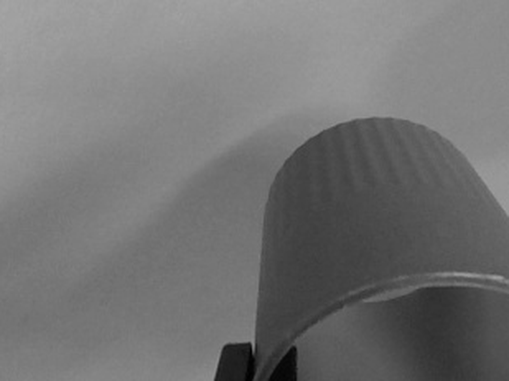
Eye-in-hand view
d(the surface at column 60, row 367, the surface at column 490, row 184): 0.255 metres
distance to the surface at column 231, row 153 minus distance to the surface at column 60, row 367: -0.051 metres
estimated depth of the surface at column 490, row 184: 0.324 metres
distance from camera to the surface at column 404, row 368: 0.201 metres
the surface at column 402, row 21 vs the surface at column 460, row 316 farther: the surface at column 402, row 21
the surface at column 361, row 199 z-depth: 0.153 metres
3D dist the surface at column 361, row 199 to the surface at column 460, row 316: 0.075 metres
